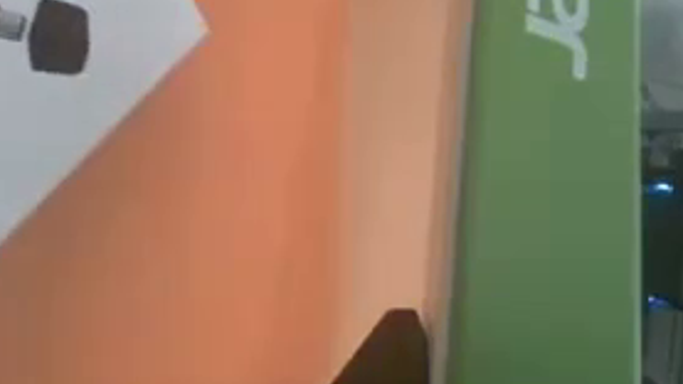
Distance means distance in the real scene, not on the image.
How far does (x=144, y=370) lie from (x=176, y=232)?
34 millimetres

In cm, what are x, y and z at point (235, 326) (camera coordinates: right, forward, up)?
(-2.9, 22.2, -3.7)

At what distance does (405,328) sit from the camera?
0.323 feet

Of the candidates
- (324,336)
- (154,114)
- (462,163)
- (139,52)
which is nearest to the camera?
(462,163)

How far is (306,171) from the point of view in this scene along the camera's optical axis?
0.245 m

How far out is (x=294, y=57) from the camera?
23.5 cm

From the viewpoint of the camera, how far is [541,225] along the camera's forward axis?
0.072 meters

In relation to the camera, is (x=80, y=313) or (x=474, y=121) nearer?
(x=474, y=121)

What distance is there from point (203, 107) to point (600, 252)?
0.488 ft

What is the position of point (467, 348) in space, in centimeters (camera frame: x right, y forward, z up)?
(1.1, 6.7, -1.3)

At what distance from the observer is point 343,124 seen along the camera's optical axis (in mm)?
258

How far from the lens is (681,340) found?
284.1cm

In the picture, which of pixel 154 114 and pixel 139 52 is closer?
pixel 139 52

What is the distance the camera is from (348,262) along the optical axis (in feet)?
0.877

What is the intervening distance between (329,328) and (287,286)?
0.028 meters

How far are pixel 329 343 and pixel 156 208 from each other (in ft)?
0.295

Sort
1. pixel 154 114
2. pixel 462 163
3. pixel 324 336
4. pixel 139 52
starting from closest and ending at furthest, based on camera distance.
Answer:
pixel 462 163
pixel 139 52
pixel 154 114
pixel 324 336

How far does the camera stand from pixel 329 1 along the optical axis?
0.246 m

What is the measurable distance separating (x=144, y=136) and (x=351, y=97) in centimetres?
8.9

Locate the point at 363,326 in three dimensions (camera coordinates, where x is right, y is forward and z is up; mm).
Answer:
(8, 277, -47)

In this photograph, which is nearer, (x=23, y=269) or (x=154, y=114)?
(x=23, y=269)

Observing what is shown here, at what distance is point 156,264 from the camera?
196 mm

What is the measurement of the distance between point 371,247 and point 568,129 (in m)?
0.205
